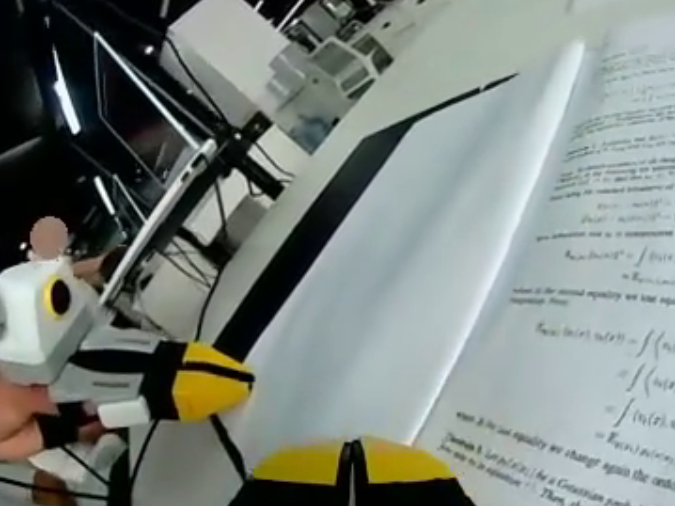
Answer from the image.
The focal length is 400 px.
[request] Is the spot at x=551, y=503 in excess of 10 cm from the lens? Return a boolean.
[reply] False
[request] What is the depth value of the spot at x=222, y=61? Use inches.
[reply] Approx. 157.1 in
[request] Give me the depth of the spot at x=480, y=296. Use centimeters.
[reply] Approx. 13.5 cm
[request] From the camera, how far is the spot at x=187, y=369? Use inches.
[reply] Approx. 9.1 in
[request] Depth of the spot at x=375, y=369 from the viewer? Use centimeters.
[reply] Approx. 15.5 cm
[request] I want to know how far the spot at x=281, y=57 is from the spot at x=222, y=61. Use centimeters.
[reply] Approx. 95.6 cm
